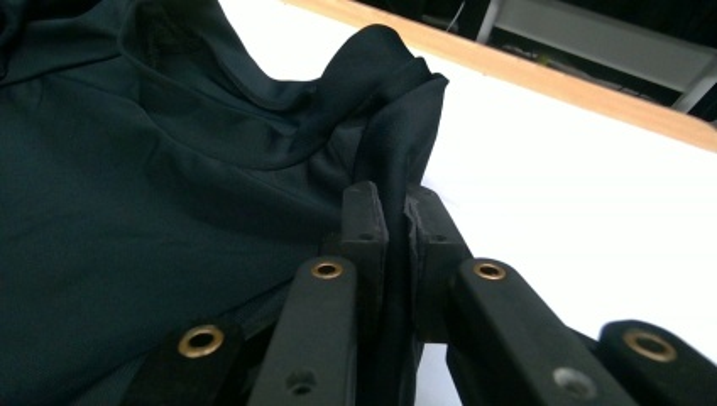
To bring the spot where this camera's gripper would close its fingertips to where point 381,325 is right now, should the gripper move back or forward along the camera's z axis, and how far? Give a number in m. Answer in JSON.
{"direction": "back", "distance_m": 0.030}

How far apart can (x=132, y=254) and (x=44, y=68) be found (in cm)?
14.0

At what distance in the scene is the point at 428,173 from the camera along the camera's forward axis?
0.219 m

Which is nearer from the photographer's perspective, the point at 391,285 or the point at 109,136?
the point at 391,285

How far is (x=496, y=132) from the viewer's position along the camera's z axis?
0.252 m

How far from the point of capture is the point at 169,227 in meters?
0.159

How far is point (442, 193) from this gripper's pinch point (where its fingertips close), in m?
0.105

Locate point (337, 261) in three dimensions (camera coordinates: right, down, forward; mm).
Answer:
(-4, 12, 75)

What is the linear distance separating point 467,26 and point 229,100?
1497 millimetres

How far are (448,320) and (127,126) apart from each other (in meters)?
0.184

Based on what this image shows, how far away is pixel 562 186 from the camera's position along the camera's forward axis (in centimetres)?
22.4

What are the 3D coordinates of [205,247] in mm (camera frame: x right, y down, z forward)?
(-63, 19, 153)

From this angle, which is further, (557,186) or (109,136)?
(557,186)

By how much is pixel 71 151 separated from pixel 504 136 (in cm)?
25.1

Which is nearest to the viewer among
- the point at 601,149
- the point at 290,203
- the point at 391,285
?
the point at 391,285

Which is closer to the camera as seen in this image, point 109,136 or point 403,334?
point 403,334

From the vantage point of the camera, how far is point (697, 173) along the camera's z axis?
9.56 inches

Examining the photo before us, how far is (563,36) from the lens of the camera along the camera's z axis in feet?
4.381

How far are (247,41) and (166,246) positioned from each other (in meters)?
0.209

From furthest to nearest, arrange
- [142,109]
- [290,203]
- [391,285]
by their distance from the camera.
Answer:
1. [142,109]
2. [290,203]
3. [391,285]

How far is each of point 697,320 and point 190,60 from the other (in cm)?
28.9

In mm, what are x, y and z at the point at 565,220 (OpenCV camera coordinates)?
(117, 10, 205)

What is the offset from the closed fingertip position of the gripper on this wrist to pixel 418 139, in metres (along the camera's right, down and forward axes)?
(0.015, -0.031, 0.031)

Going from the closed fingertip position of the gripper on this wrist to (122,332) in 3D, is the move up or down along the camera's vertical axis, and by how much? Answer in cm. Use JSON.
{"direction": "down", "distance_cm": 3.3}

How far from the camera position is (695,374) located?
0.050 metres

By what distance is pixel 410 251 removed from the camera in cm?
9.2

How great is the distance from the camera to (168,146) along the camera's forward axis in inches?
7.07
